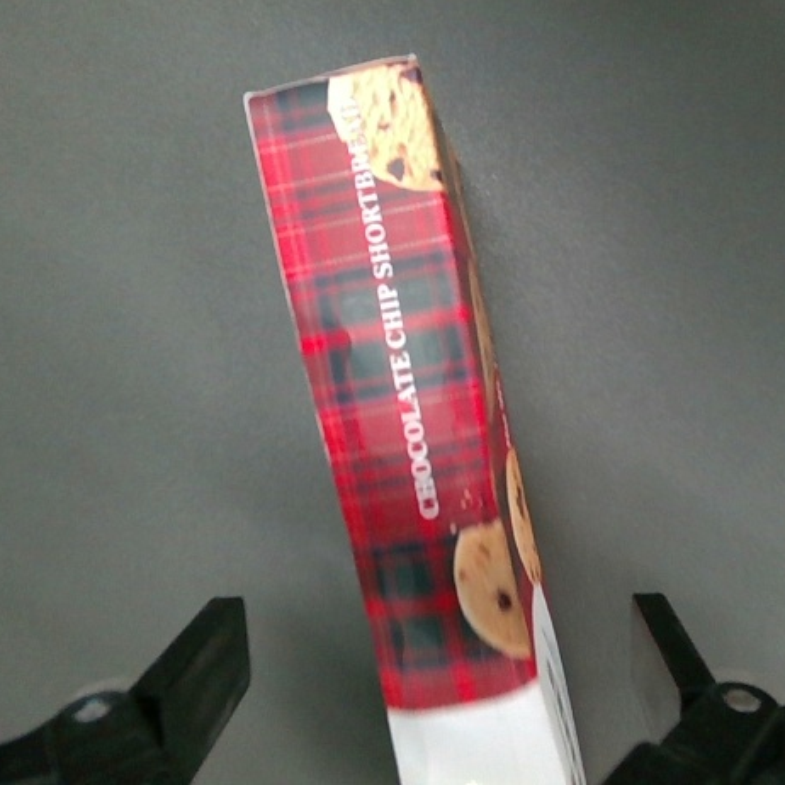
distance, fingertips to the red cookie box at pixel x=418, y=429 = 0.048m
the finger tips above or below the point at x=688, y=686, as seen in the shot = above
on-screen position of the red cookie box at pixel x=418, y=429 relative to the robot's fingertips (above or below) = above
